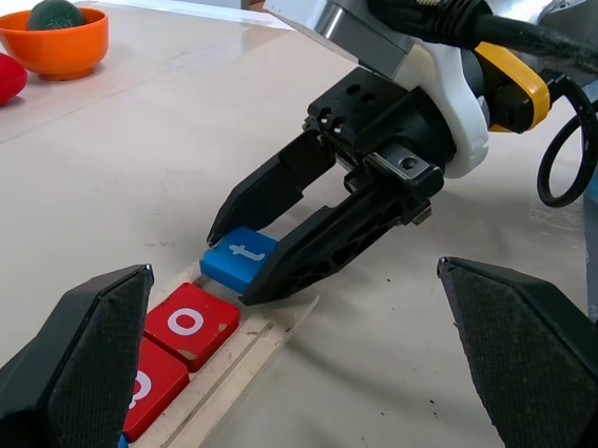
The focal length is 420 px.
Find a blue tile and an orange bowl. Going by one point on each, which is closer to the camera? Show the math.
Blue tile: at (237, 257), depth ≈ 18.3 cm
Orange bowl: at (66, 53), depth ≈ 39.3 cm
Depths: 18.3 < 39.3
Answer: blue tile
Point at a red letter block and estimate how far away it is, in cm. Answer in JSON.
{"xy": [193, 322], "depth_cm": 16.7}
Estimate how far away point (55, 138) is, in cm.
32.0
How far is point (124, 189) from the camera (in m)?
0.258
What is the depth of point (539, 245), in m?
0.218
